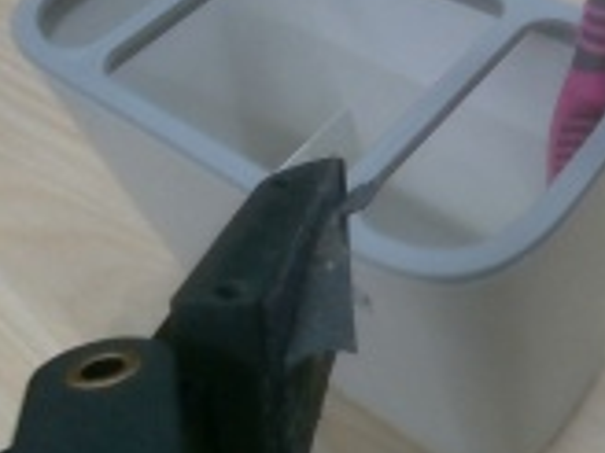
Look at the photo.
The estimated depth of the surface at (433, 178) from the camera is 252 millimeters.
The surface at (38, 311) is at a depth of 302 millimeters.
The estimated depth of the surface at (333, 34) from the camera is 242 millimeters.
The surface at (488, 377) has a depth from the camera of 171 millimeters.
